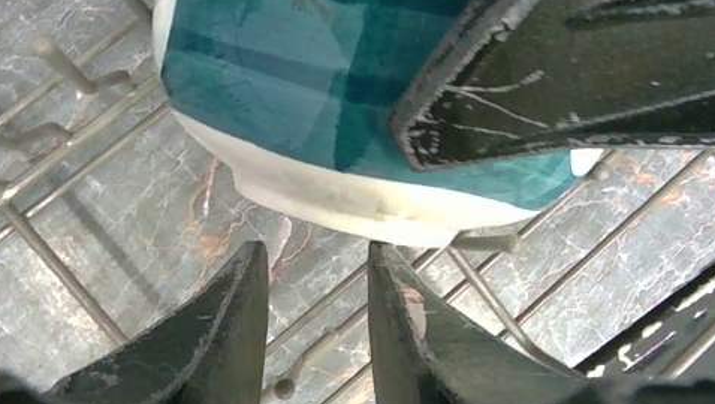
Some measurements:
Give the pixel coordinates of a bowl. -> [293, 11]
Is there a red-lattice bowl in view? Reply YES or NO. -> NO
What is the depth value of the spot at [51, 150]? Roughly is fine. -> Estimated at 238 mm.
